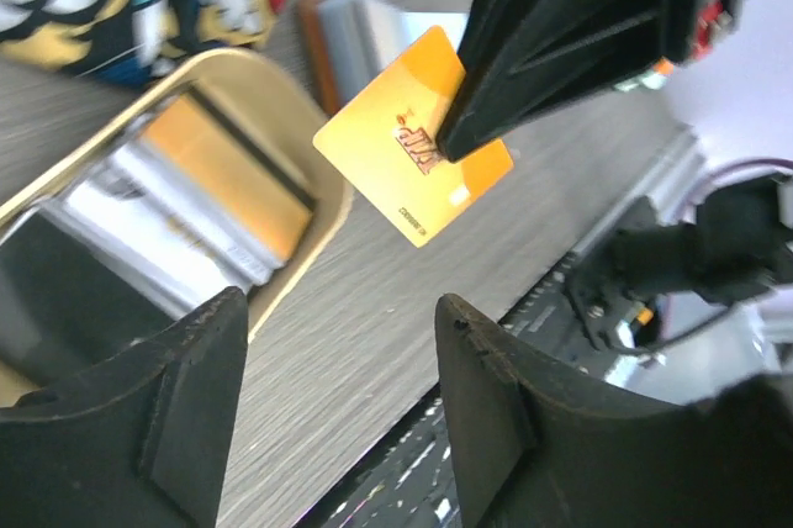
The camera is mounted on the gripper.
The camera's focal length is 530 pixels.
If the yellow card at (375, 142) were picked up and set down at the black card at (48, 311), it would have traveled across the image to the left.
In camera directions, the cloth at (102, 6) must be moved to the black card at (48, 311) by 0.012 m left, 0.123 m down and 0.018 m back.
Along the image's vertical axis, the black card at (48, 311) is displaced from the yellow card at (375, 142) in this direction: down.
